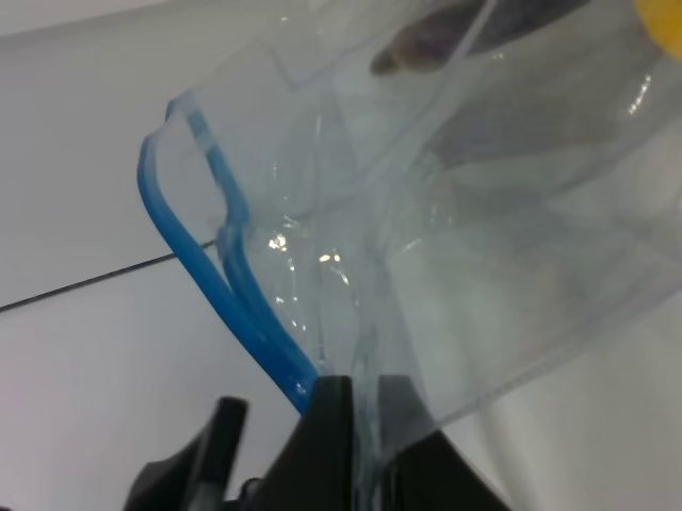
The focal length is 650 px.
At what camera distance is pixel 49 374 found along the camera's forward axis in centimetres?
43.3

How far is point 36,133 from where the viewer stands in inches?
18.42

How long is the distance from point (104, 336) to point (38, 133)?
0.156 metres

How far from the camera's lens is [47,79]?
0.477m

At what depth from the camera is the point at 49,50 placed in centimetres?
48.2

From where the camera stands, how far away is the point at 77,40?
48.5 cm

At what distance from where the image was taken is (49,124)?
47.0 centimetres

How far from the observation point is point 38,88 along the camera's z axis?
47.5 centimetres

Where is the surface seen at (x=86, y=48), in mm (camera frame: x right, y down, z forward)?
(-189, -154, 484)

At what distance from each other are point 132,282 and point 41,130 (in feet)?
0.437

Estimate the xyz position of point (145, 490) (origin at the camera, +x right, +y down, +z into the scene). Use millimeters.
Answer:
(-31, 37, 104)

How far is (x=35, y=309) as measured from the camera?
44.2 cm

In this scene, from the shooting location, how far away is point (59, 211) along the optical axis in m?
0.456

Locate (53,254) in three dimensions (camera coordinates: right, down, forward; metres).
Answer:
(-0.198, -0.001, 0.449)
